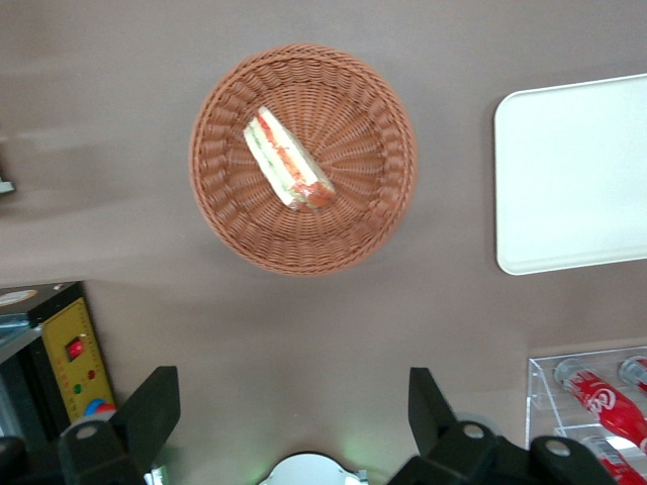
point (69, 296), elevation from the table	37 millimeters
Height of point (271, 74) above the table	34 millimeters
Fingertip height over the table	425 millimeters
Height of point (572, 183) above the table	0 millimeters
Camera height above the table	568 millimeters
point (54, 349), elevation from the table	96 millimeters
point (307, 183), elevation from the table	126 millimeters
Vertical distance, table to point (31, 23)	0 millimeters
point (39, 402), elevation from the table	128 millimeters
